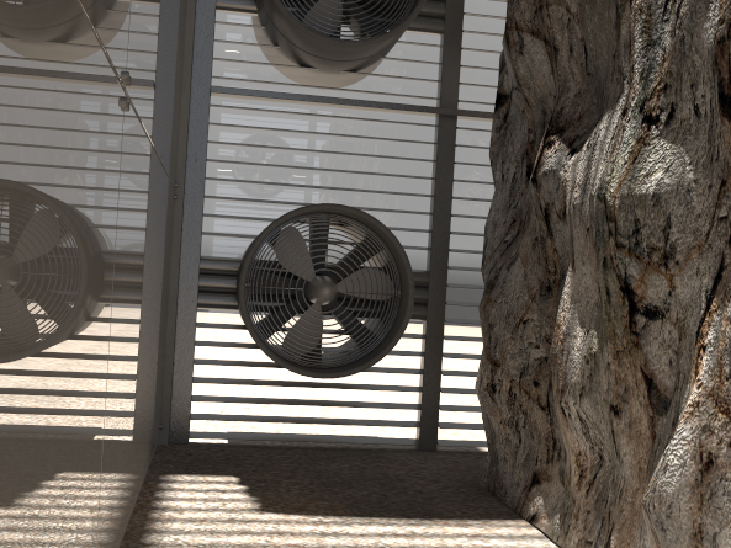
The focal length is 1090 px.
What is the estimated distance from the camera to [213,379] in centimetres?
1122

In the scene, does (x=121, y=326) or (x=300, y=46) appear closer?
(x=121, y=326)

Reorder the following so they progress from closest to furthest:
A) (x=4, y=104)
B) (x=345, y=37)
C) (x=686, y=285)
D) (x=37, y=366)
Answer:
1. (x=4, y=104)
2. (x=37, y=366)
3. (x=686, y=285)
4. (x=345, y=37)

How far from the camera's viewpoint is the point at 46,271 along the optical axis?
10.1ft

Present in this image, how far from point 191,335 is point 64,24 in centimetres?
821

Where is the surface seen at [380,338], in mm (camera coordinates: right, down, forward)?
(149, 630, 10754)

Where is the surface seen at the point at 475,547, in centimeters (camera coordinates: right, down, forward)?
(74, 184, 729)

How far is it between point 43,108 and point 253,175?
856cm

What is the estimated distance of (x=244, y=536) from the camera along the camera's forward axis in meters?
7.32

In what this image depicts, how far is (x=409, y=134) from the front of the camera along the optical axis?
11.6m

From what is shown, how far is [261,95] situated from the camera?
11144 millimetres

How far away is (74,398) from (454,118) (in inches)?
322

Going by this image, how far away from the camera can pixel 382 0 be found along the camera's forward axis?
11210 millimetres

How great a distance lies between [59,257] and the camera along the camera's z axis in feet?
10.9

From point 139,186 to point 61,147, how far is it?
3108mm

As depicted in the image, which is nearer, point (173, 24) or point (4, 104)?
point (4, 104)

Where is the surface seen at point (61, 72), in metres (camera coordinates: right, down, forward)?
(-0.85, -0.56, 3.13)

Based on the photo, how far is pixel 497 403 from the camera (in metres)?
8.71

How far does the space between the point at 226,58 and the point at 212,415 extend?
366 cm

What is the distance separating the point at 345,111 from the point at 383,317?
220cm

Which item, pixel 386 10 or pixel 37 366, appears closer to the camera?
pixel 37 366

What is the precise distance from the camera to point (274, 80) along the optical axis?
11436 millimetres

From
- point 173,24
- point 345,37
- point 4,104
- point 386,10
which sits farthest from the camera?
point 345,37
